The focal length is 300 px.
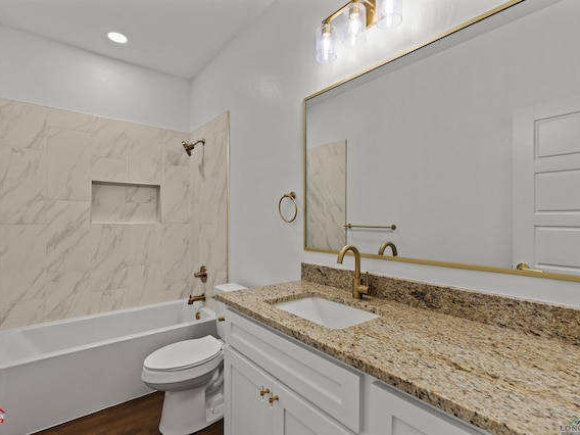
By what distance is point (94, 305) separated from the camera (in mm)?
2492

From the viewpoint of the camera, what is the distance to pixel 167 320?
2.79 meters

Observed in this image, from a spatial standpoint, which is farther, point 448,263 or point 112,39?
point 112,39

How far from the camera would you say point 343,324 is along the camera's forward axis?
1269 millimetres

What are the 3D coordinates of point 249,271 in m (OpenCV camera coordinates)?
(-0.29, 0.39, 2.14)

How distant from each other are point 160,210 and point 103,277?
0.76 meters

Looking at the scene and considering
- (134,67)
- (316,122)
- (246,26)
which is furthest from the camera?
(134,67)

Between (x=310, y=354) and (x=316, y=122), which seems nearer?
(x=310, y=354)

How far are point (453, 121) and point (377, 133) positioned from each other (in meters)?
0.32

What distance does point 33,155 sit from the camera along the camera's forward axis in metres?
2.25

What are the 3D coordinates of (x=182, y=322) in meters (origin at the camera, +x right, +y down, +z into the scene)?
(-1.03, 1.00, 2.80)

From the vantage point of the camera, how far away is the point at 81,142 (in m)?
2.45

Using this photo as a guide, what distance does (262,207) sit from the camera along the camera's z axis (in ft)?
6.65

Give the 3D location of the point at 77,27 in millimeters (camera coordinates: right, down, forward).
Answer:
(-1582, -1414, 2148)

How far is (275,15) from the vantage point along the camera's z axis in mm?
1904

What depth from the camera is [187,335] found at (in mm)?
2324

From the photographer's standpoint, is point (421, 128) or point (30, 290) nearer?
point (421, 128)

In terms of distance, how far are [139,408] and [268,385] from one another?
1513mm

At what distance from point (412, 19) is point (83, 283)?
289 centimetres

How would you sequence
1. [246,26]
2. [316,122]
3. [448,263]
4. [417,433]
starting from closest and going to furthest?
[417,433], [448,263], [316,122], [246,26]

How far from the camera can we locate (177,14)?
2.04 m

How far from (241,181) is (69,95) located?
5.35 ft

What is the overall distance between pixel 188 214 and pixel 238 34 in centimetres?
171
